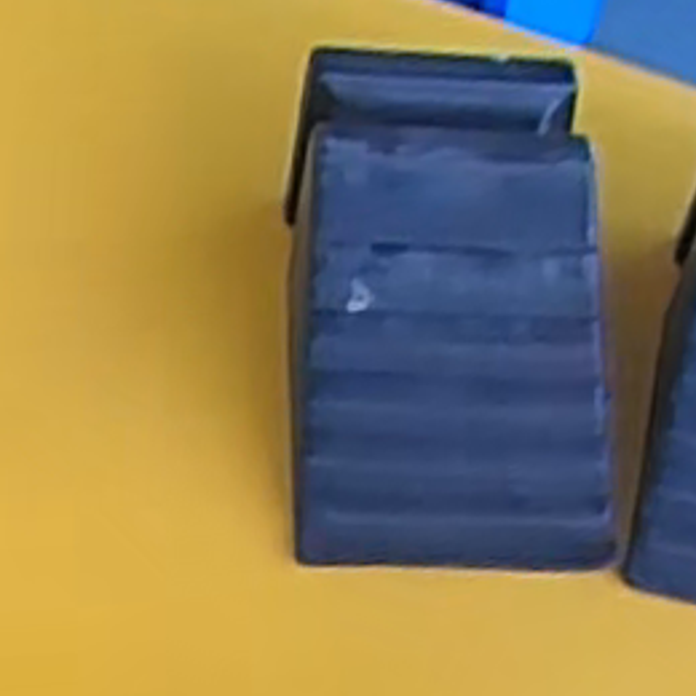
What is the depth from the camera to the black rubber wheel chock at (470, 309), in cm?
55.6
